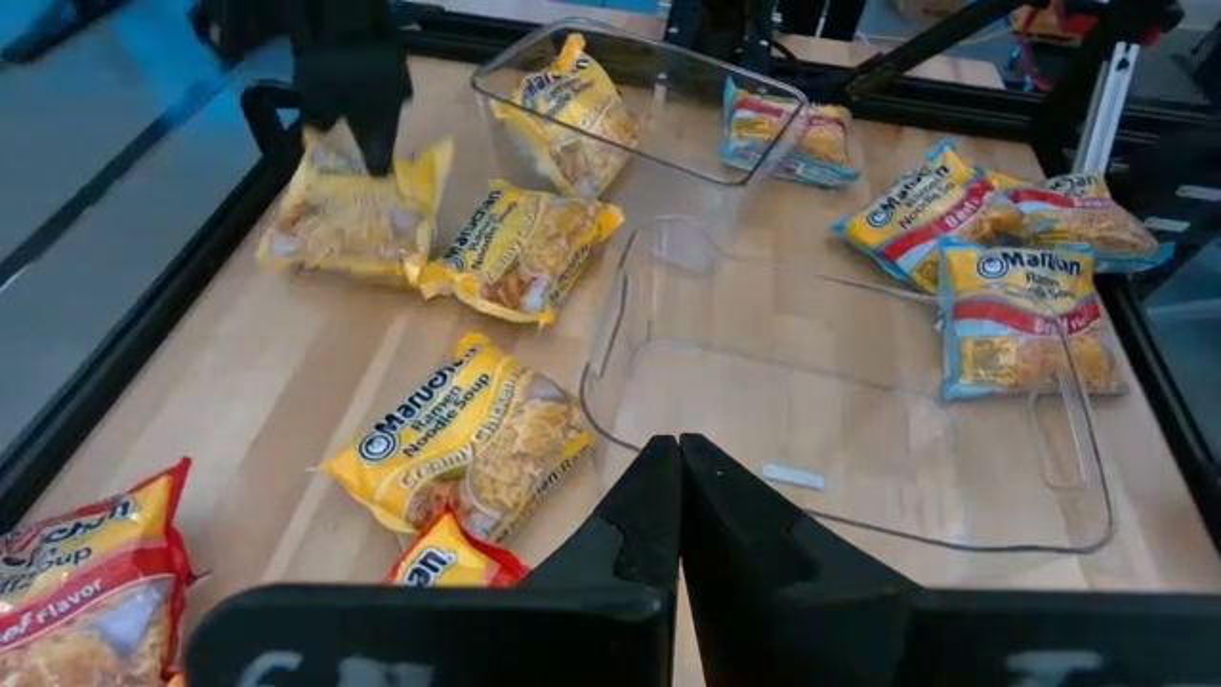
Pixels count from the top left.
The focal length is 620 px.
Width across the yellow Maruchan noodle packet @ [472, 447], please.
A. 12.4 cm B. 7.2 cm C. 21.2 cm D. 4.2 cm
A.
